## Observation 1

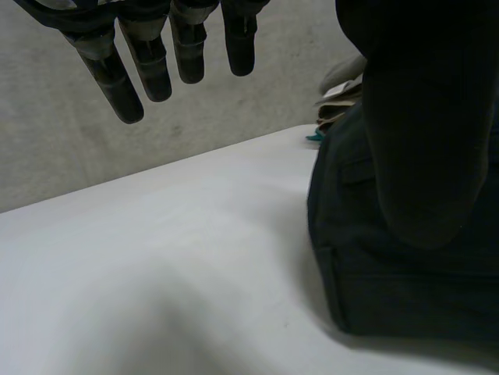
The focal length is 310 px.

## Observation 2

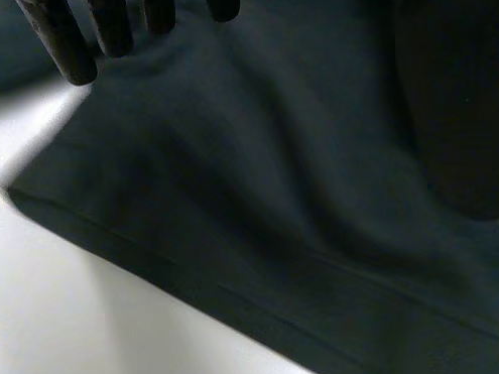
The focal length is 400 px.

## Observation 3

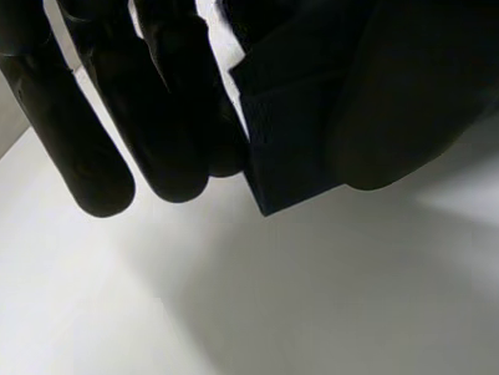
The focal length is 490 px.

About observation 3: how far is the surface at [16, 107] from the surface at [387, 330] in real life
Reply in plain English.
About 19.3 in.

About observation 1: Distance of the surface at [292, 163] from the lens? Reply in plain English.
I'd say 22.9 in.

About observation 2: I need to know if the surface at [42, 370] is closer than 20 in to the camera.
Yes

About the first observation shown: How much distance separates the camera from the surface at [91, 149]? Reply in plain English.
The depth is 24.8 in.

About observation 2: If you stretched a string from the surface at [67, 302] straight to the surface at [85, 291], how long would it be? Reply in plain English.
About 0.4 in, straight-line.

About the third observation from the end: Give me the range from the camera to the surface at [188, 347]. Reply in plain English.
Maybe 8.0 in.

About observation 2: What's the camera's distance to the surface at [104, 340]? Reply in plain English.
9.1 in.

